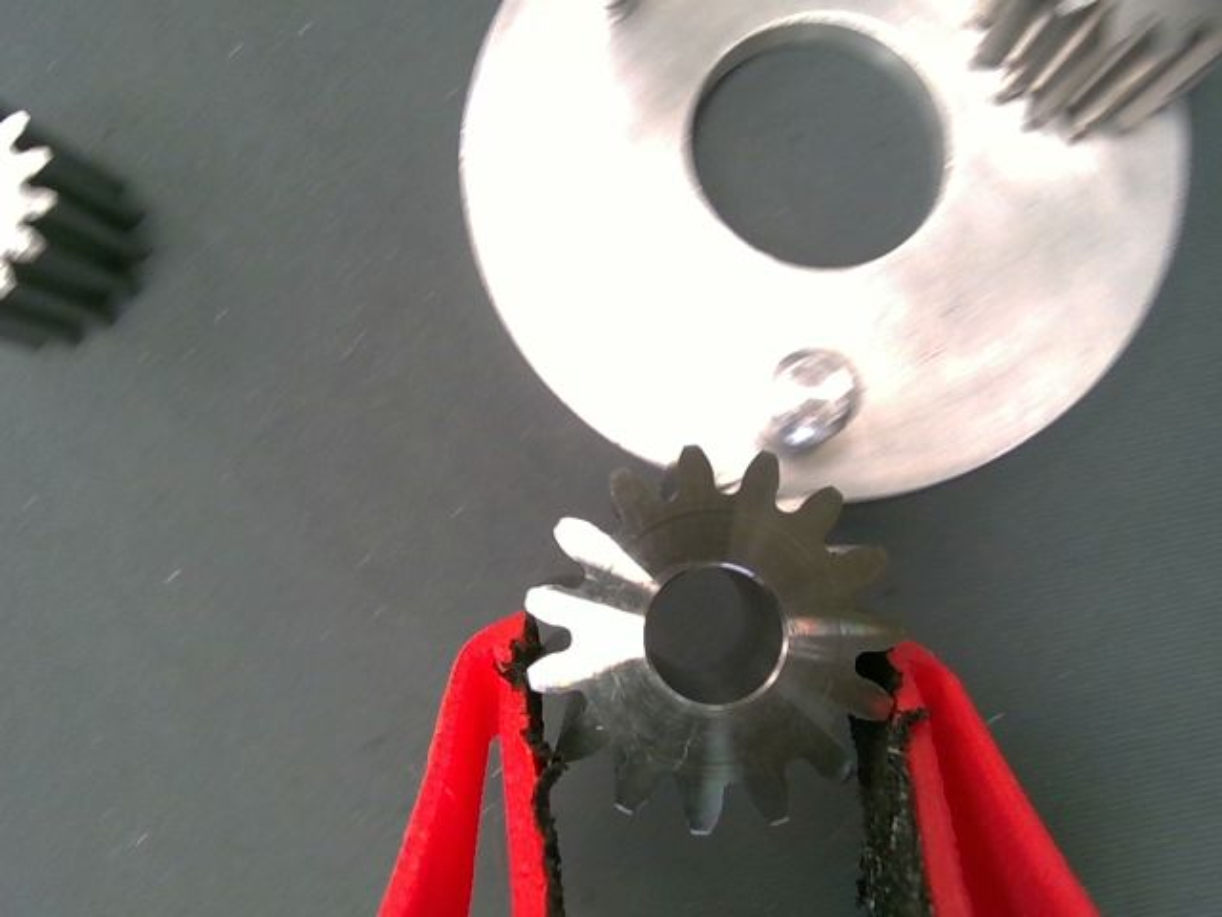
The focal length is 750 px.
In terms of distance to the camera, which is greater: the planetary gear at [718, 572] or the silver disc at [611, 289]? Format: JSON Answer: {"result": "silver disc"}
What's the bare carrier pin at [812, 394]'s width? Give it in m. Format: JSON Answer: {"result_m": 0.016}
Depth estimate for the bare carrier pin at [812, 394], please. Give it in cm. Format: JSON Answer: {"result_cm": 13.5}
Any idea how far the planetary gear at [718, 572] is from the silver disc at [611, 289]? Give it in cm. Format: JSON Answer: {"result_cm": 7.4}
